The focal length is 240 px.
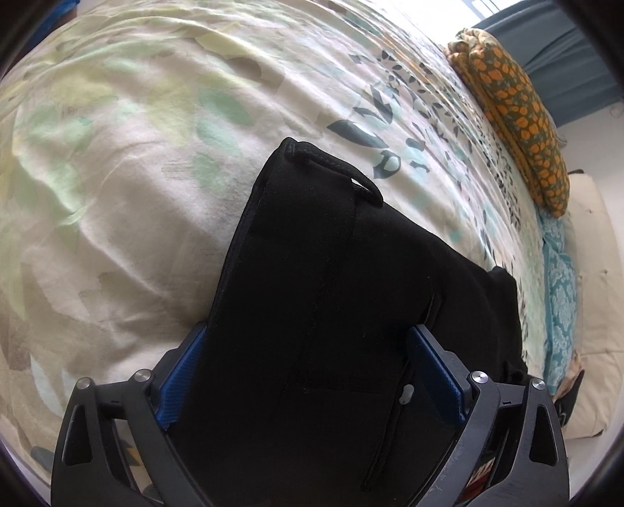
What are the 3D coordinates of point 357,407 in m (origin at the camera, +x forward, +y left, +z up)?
(0.088, -0.021, -0.064)

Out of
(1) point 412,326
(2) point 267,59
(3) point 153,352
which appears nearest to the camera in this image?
(3) point 153,352

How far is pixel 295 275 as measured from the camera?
0.075 metres

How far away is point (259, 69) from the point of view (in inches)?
5.69

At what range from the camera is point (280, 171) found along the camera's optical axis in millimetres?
80

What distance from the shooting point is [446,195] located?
0.718 ft

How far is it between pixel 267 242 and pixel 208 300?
46mm

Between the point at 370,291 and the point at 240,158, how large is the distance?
0.096m

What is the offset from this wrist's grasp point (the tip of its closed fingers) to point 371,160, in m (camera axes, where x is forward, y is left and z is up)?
(0.043, -0.049, 0.111)

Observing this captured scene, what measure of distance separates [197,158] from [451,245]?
0.723 ft

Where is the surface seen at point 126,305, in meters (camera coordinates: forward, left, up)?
(0.079, 0.077, -0.020)

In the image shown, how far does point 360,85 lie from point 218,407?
28.0cm

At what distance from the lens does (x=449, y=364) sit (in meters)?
0.073

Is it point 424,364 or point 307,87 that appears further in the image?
point 307,87

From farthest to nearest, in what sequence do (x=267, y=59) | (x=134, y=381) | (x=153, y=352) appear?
(x=267, y=59) → (x=153, y=352) → (x=134, y=381)

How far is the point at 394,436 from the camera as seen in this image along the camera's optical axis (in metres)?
0.093

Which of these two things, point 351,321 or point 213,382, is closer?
point 213,382

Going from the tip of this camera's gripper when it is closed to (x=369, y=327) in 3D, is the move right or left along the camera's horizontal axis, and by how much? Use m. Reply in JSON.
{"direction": "right", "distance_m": 0.024}

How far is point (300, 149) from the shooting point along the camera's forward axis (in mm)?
86

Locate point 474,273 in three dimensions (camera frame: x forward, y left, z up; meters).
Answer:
(0.160, -0.133, -0.013)

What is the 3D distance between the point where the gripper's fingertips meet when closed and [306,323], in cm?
5.6

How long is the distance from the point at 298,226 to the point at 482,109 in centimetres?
106.6

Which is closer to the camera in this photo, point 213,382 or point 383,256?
point 213,382

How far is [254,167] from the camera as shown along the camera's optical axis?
124 mm

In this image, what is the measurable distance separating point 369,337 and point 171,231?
96mm

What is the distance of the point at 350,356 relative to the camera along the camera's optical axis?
3.42 inches

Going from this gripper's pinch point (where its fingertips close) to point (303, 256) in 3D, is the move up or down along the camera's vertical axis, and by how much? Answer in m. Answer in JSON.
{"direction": "up", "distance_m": 0.035}
